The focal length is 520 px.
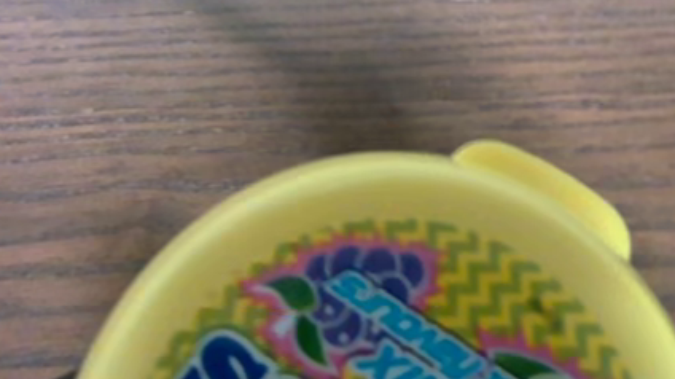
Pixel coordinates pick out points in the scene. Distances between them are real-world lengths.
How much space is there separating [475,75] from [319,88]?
0.048 metres

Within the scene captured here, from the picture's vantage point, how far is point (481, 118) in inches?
5.97

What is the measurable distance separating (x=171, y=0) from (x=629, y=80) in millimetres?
149

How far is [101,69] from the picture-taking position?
6.42 inches

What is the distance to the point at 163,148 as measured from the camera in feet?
0.500

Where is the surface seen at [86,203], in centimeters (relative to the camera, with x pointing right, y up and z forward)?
(-6.6, -0.4, 14.7)

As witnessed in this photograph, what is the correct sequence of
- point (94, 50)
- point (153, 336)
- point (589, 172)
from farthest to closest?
1. point (94, 50)
2. point (589, 172)
3. point (153, 336)

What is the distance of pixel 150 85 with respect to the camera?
160 millimetres

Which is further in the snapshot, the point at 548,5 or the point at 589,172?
the point at 548,5

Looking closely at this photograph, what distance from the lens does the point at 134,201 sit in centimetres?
14.7

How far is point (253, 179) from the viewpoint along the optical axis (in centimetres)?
14.7

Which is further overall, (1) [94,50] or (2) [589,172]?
(1) [94,50]

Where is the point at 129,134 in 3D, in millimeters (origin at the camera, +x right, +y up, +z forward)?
(-58, 16, 154)

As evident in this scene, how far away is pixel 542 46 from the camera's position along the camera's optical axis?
160 millimetres

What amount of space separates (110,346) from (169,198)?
0.086 m

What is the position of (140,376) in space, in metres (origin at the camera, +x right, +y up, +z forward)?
(-0.022, -0.022, 0.063)

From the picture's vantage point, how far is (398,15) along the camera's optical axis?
6.57 inches

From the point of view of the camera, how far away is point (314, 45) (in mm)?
164

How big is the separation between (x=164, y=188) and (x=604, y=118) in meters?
0.130

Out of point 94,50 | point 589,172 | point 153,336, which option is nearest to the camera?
point 153,336

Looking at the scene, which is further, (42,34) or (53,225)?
(42,34)

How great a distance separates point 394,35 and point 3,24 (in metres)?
0.120

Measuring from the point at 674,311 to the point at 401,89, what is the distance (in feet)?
0.323
